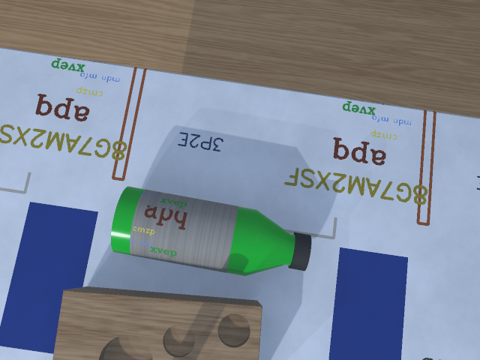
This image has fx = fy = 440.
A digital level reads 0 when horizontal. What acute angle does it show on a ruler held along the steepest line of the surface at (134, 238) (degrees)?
32 degrees

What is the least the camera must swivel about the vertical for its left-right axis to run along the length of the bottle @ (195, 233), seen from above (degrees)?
10 degrees

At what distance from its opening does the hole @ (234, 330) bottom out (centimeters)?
1.0 cm

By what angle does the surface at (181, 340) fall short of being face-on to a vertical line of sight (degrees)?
0 degrees

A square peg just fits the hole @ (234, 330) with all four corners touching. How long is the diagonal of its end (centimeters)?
2.4 cm

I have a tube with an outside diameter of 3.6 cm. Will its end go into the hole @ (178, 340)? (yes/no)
no

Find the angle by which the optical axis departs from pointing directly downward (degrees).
11 degrees

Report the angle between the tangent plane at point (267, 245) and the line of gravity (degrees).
64 degrees

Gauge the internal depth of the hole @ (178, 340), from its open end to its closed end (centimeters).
0.6 cm

